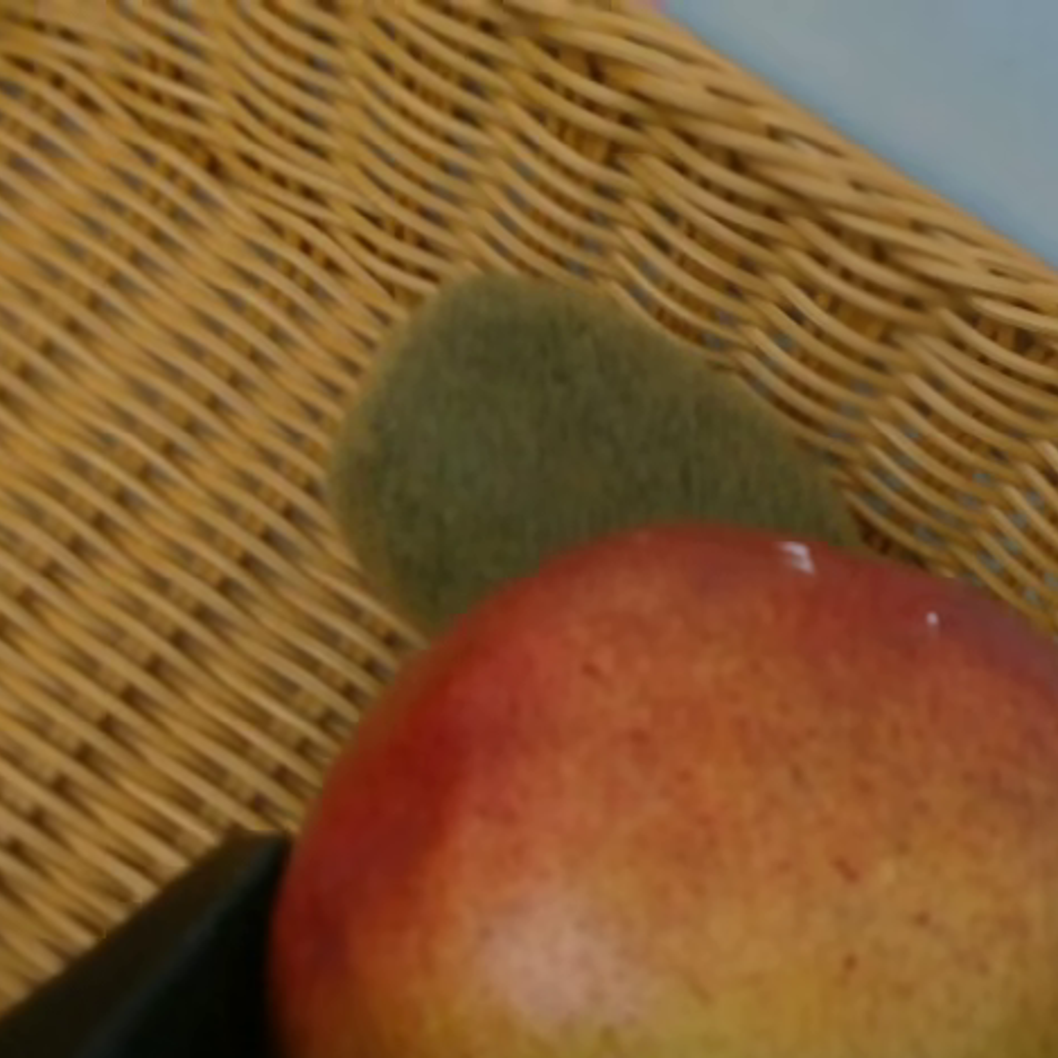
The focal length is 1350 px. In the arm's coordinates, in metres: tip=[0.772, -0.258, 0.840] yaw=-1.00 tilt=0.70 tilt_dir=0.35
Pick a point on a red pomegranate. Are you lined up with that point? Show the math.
Red pomegranate: at (741, 815)
Where the gripper would land if it went straight down: (733, 901)
Gap right in the image ≈ -0.006 m
Gap up in the image ≈ 0.004 m
Image right, in the arm's axes = (cos(yaw), sin(yaw)) = (cos(-1.00), sin(-1.00)) = (0.540, -0.841)
Image up, in the arm's axes = (-sin(yaw), cos(yaw)) = (0.841, 0.540)
Move = gap right * image right + gap up * image up = -0.006 * (0.540, -0.841) + 0.004 * (0.841, 0.540) = (0.000, 0.007) m
New position = tip + move = (0.772, -0.258) + (0.000, 0.007) = (0.772, -0.251) m
Distance to move = sqrt(0.000^2 + 0.007^2) = 0.007 m
Lined up (within 0.02 m)? 0.007 < 0.02, so yes
